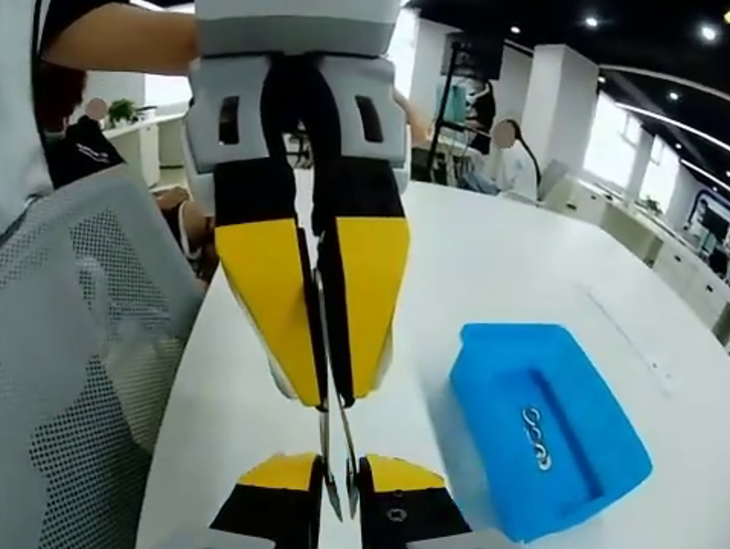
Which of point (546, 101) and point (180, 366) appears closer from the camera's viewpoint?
point (180, 366)

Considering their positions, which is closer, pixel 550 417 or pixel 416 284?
pixel 550 417

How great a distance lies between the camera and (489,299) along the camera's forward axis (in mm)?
386

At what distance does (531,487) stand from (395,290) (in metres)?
0.154

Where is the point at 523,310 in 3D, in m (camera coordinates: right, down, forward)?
(0.205, 0.041, 0.378)

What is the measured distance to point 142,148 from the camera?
2456 millimetres

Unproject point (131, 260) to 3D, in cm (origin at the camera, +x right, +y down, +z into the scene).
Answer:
(-20.7, -1.9, 23.4)

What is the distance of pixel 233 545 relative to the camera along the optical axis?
43 mm

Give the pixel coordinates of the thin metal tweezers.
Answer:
(349, 485)

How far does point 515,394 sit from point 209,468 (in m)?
0.252

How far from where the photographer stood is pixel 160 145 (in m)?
3.032

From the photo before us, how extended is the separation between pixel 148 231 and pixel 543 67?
4.806m

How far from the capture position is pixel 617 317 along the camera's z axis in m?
0.418

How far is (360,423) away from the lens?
0.210 meters

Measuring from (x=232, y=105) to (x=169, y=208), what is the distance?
2.981 ft

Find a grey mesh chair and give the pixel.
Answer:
(54,397)

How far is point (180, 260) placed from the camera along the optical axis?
285 mm

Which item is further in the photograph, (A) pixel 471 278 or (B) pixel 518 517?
(A) pixel 471 278

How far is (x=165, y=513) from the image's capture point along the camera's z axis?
121mm
